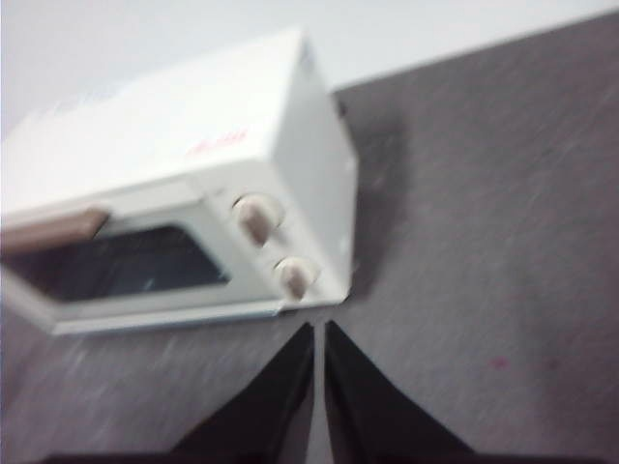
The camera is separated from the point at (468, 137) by 0.541 m.
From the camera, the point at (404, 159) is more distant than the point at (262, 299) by 0.139 m.
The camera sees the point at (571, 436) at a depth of 0.294 m.
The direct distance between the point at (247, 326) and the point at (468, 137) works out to 0.348 m.
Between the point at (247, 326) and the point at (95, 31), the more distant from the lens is the point at (95, 31).
